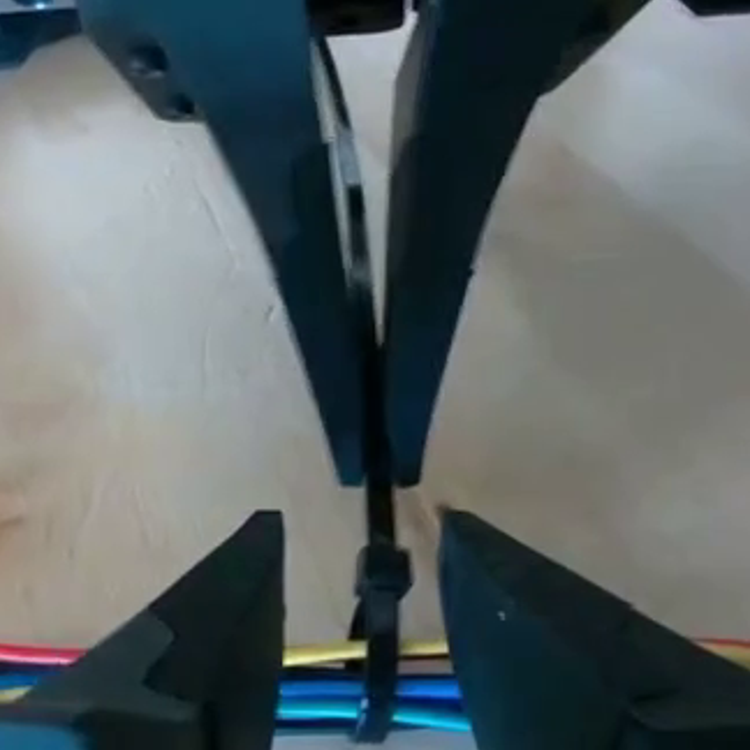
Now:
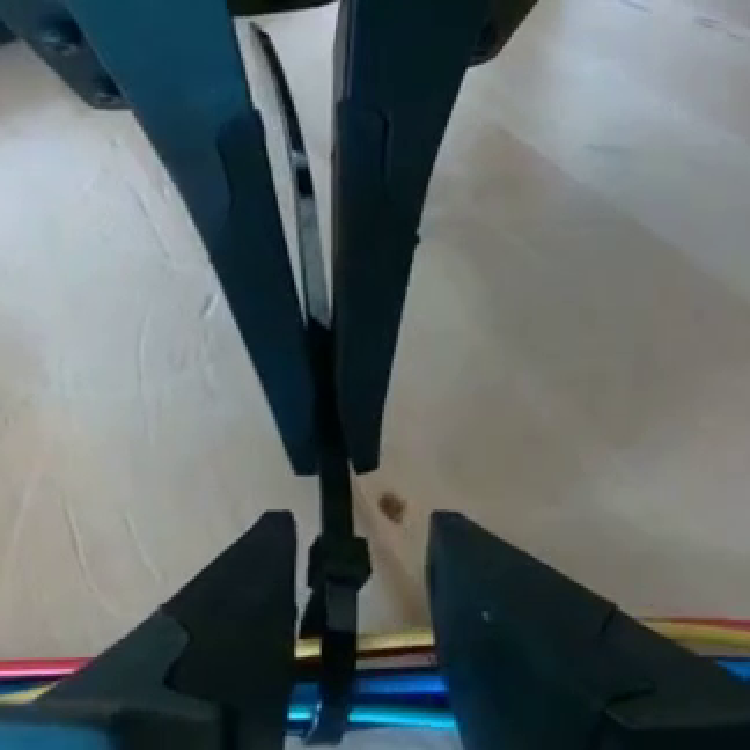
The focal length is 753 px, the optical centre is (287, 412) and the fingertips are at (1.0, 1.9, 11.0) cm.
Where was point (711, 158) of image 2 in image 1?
out of view
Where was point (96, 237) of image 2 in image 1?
[161, 237]
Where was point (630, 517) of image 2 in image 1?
[671, 538]
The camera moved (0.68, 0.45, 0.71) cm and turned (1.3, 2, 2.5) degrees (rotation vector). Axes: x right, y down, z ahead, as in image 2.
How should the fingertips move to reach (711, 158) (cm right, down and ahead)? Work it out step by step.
In image 1: out of view, so can't triangulate
Estimated depth ≈ 18.3 cm
Right of the camera ≈ 10.4 cm
Down from the camera ≈ -6.3 cm
Offset = (right, down, depth) − fingertips = (10.4, -6.3, 18.3) − (1.0, 1.9, 11.0) = (9.4, -8.2, 7.3) cm
Would the fingertips close on that exact spot? no
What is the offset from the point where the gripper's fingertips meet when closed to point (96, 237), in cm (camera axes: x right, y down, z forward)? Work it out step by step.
In image 1: (161, 237)
Lens distortion: small
With the camera's turn undone = (161, 237) rotated by (-1.3, -2, -2.5) degrees = (127, 260)
Disparity in x = 127 − 96 = 31 px
Pixels from centre = 127 − 287 = -160 px
Depth = (focal length × move right − pixels from centre × move ahead) / disparity = (753 × 0.68 − (-160) × 0.71) / 31 = (512.04 − (-113.6)) / 31 = 625.64 / 31 = 20.2 cm
Right of the camera = (x − centre x) × depth / focal length = (96 − 287) × 20.2 / 753 = -5.1 cm
Down from the camera = (y − centre y) × depth / focal length = (237 − 412) × 20.2 / 753 = -4.7 cm
Offset = (right, down, depth) − fingertips = (-5.1, -4.7, 20.2) − (1.0, 1.9, 11.0) = (-6.1, -6.6, 9.2) cm
Would the fingertips close on that exact spot? no
